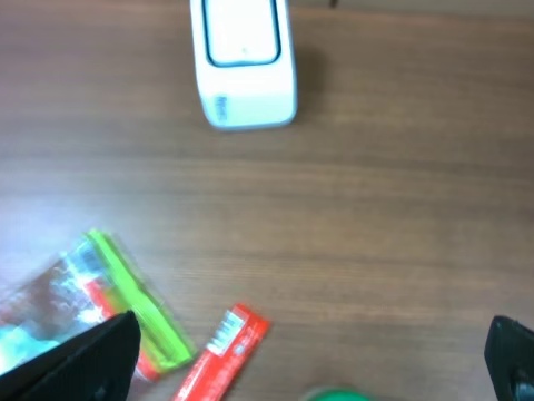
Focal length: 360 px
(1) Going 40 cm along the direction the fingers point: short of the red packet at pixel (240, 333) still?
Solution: no
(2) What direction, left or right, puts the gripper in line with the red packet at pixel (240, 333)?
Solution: For the red packet at pixel (240, 333), it's left.
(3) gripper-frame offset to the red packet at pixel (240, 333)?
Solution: It's 5.9 cm to the left, 14.8 cm down and 14.8 cm forward.
